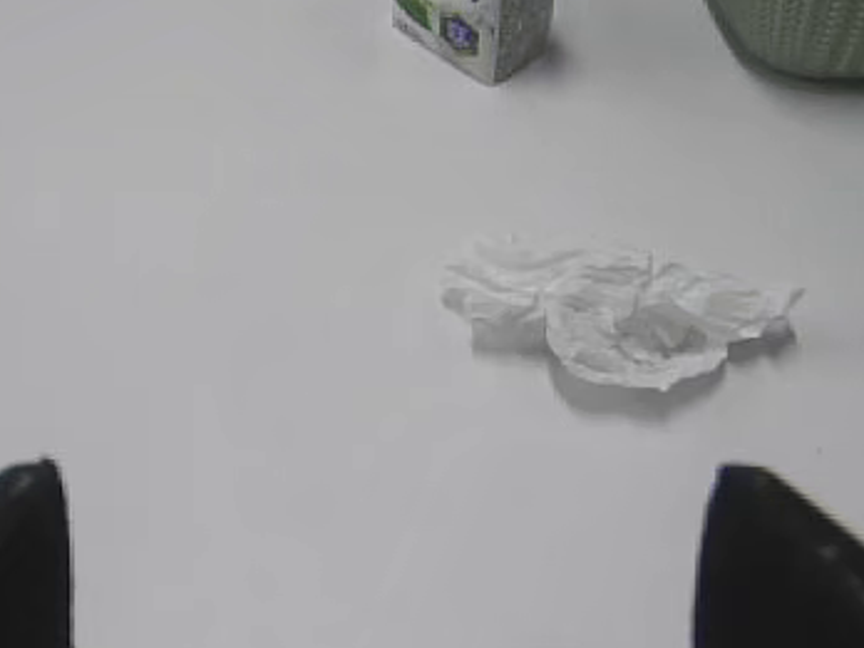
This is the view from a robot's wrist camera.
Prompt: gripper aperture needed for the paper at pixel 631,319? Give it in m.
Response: 0.048

